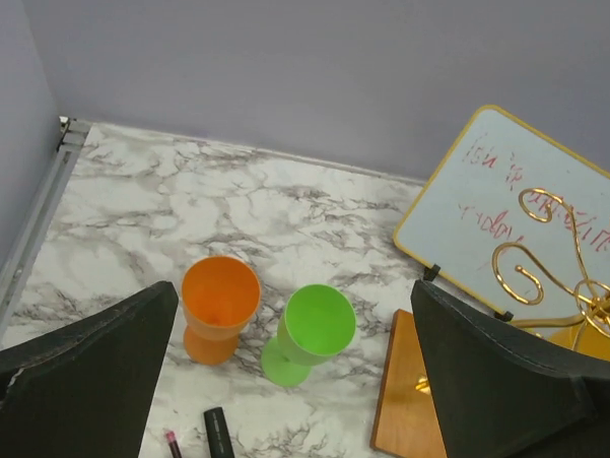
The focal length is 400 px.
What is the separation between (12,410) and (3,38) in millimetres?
624

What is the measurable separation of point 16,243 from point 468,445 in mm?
665

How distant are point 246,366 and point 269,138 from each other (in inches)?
16.65

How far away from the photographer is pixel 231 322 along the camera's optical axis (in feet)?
1.645

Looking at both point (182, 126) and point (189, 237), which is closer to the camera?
point (189, 237)

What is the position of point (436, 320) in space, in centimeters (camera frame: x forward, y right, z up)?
(12.2, 4.1, -2.8)

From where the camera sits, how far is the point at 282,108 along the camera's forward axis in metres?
0.706

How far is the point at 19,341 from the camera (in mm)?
489

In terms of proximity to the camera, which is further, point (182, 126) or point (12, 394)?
point (182, 126)

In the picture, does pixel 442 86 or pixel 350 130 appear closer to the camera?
pixel 442 86

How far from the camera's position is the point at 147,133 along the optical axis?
0.723m

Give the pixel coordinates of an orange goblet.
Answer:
(219,304)

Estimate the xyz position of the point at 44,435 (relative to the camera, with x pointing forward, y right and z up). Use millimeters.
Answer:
(76, -51, -40)

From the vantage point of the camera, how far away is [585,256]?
63.6 cm

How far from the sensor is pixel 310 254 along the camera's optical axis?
0.674 metres

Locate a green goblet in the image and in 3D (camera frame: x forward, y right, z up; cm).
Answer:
(315, 329), at (49.1, 1.3, -12.5)

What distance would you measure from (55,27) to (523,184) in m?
0.750

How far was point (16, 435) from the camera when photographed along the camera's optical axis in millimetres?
69

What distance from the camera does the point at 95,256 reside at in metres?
0.573
